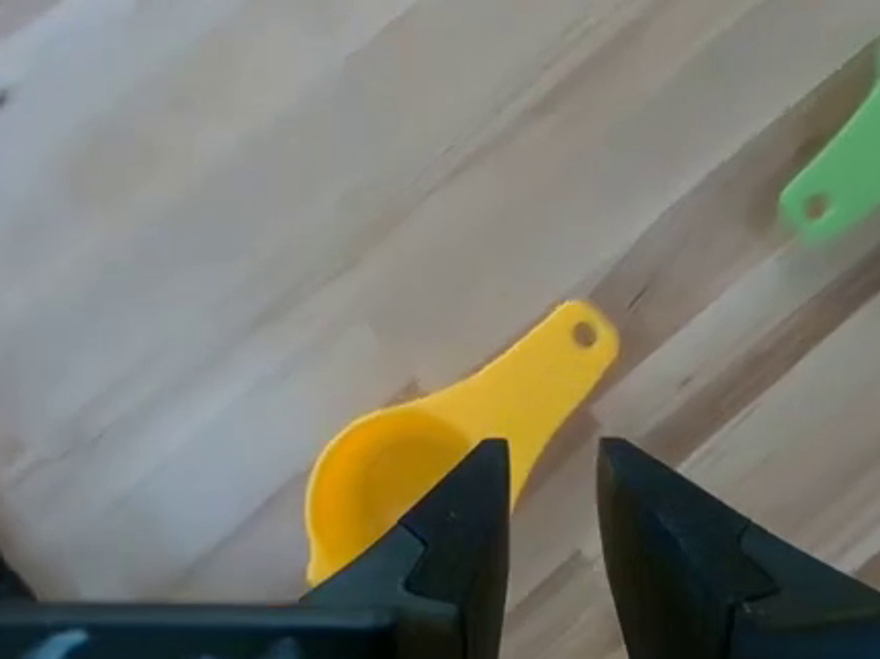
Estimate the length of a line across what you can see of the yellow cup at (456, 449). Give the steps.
True size ≈ 12.8 cm
Opposite edges: (307, 533), (612, 362)
Size in the image = sqrt((612 - 307)^2 + (533 - 362)^2) = 350 px
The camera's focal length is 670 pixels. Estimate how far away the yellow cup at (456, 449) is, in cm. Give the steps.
Distance = focal length * true size / size in the image = 670 * 12.8 / 350 = 24.5 cm
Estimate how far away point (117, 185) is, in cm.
26.9
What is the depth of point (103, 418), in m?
0.27
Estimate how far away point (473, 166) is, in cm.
28.0
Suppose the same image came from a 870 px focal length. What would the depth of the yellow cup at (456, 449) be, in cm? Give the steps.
Distance = focal length * true size / size in the image = 870 * 12.8 / 350 = 31.8 cm
